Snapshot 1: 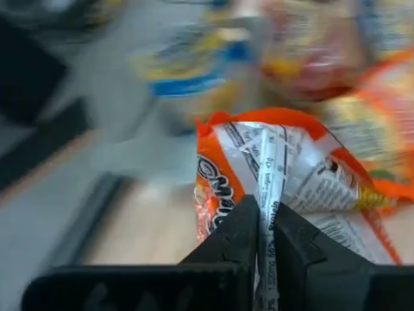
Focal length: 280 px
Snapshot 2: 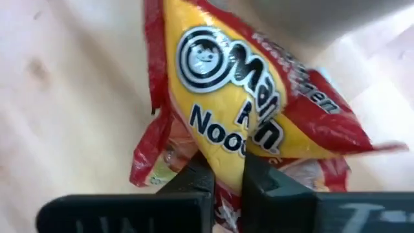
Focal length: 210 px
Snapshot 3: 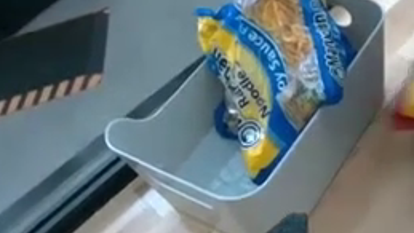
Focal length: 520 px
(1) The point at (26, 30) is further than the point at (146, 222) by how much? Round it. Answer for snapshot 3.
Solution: 227 cm
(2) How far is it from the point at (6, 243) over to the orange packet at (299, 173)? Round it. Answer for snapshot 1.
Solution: 228 cm
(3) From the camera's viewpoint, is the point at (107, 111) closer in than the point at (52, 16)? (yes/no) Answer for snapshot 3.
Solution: yes
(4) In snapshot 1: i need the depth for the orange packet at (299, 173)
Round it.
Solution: 11 cm
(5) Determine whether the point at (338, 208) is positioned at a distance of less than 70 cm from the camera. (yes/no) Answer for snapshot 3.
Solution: yes
